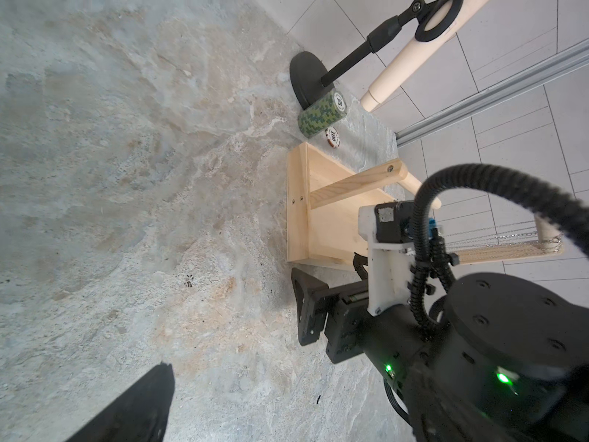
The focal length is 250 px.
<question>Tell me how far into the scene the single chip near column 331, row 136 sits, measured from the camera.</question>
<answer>Around 45.0 cm</answer>
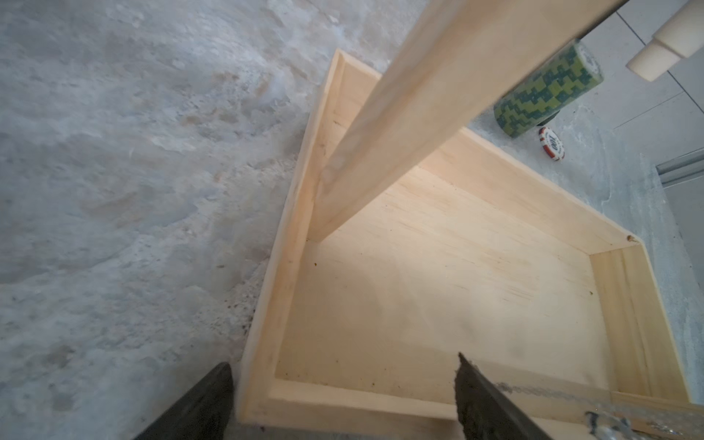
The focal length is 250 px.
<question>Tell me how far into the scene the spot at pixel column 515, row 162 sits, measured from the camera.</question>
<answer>Around 17.1 cm</answer>
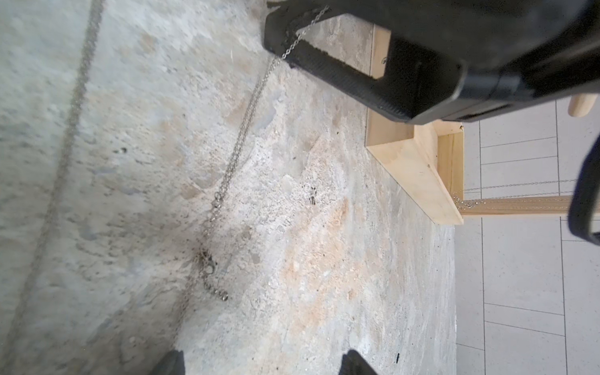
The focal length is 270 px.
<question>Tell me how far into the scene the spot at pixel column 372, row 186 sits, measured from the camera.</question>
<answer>Around 25.7 cm</answer>
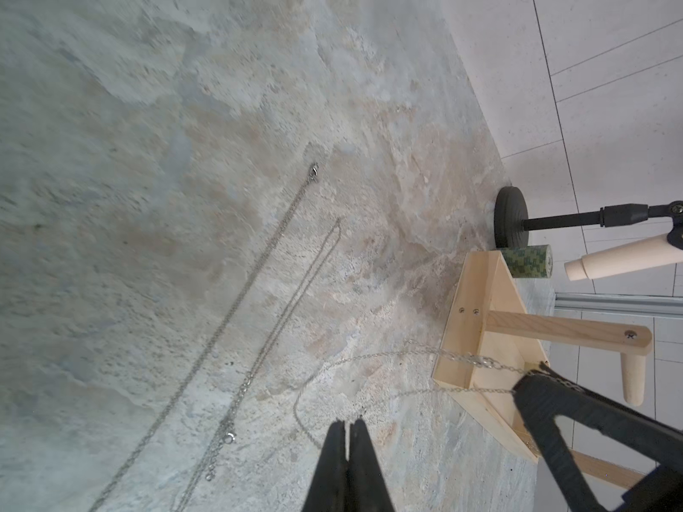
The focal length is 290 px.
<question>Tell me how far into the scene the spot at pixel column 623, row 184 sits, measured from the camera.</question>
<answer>Around 42.2 cm</answer>
